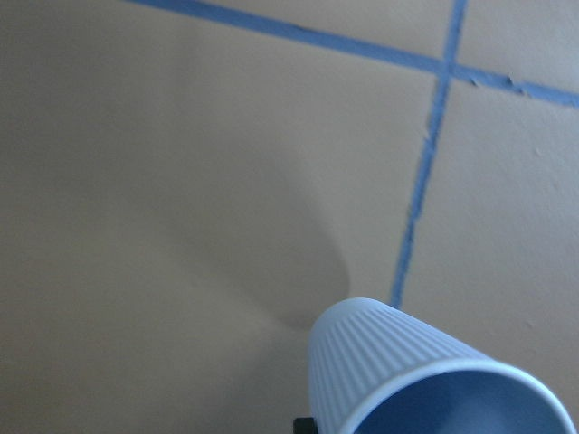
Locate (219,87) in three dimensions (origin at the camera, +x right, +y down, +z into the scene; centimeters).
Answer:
(-4.2, -8.0, 25.3)

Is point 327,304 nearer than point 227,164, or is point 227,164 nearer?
point 227,164

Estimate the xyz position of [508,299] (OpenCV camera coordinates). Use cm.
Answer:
(15.7, 5.8, 30.2)

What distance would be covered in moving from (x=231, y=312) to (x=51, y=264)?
0.362 ft

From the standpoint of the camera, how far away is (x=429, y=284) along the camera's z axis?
290 mm

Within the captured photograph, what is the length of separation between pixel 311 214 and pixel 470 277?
0.12 m

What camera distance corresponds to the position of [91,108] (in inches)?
9.56

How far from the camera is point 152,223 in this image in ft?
0.84

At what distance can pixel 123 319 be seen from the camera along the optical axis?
0.847ft

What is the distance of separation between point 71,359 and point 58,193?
0.332 ft

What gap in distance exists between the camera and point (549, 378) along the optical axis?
12.39 inches

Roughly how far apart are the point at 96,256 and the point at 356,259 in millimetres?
163

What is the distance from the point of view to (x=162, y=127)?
25.0cm

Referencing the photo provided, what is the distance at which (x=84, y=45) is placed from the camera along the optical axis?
0.24m

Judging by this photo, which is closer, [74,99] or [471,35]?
[74,99]

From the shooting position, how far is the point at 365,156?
27.3 cm

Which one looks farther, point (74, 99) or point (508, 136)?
point (508, 136)

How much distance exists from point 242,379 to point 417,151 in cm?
18.9

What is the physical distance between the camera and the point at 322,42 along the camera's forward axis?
0.26 meters

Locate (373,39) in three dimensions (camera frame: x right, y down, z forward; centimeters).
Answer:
(5.3, -11.4, 26.6)

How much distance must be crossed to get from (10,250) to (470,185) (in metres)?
0.29
